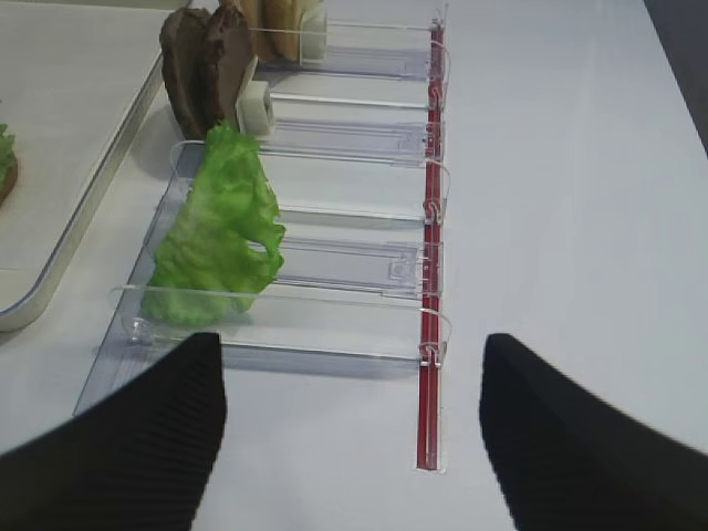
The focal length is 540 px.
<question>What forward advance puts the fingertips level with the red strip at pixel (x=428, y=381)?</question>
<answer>Estimated 14.5 cm.</answer>
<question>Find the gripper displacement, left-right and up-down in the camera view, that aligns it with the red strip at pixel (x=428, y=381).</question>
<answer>It needs 4.1 cm to the right and 10.9 cm down.</answer>
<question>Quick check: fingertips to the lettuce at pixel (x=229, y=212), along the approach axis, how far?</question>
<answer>16.3 cm forward.</answer>
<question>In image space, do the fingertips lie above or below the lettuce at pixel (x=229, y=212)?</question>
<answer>The fingertips appear below the lettuce at pixel (x=229, y=212) in the image.</answer>
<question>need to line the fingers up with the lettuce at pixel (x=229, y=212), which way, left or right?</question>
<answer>Left, judging by the image.</answer>
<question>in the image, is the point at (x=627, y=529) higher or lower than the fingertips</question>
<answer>In the image, the point at (x=627, y=529) appears lower than the fingertips.</answer>
